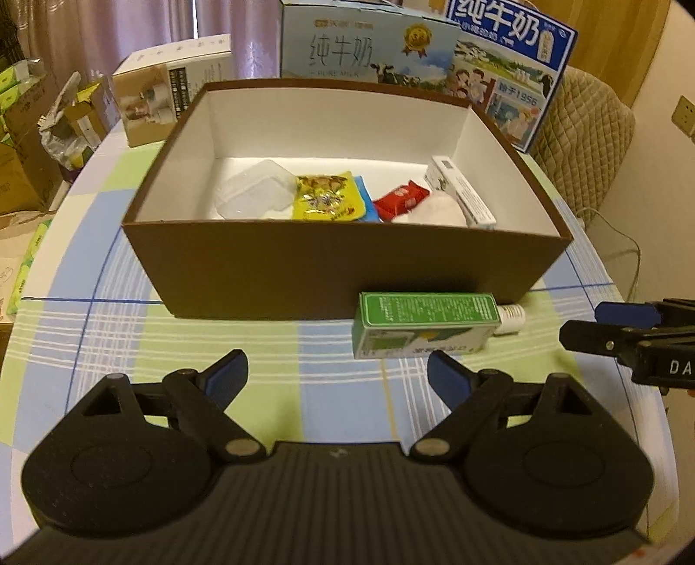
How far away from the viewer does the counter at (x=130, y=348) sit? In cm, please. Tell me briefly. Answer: The depth at the counter at (x=130, y=348) is 24.2 cm.
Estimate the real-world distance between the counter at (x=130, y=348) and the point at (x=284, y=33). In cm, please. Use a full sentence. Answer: The straight-line distance between the counter at (x=130, y=348) and the point at (x=284, y=33) is 41.9 cm.
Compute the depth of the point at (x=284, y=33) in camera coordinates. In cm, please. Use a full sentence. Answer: Relative to the camera, the point at (x=284, y=33) sits at a depth of 34.1 cm.
